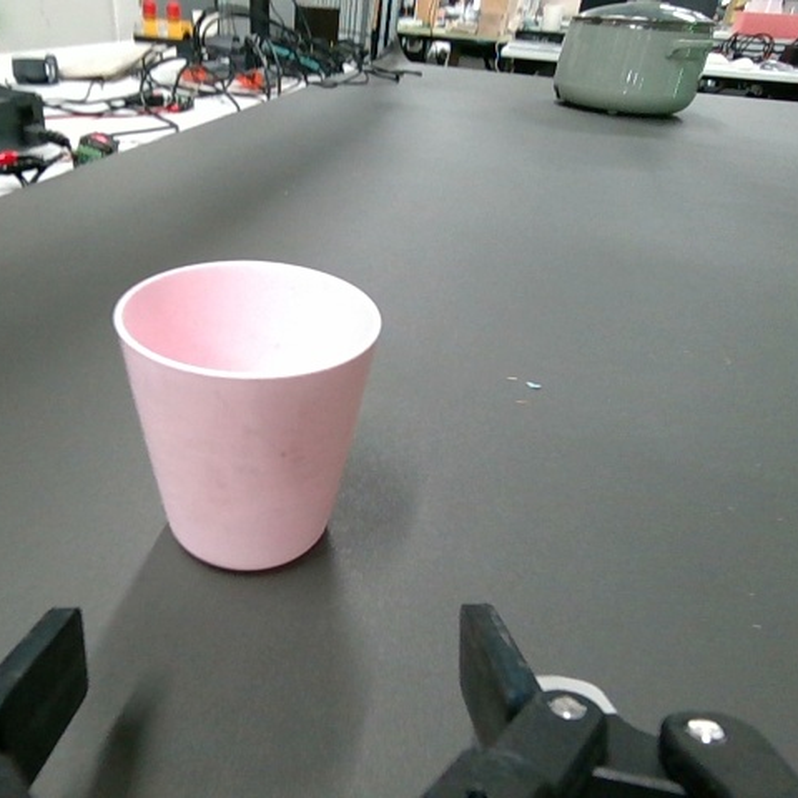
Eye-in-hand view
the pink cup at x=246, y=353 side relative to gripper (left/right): Left
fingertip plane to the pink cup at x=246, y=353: 7 cm
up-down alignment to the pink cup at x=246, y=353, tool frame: Up by 8 cm
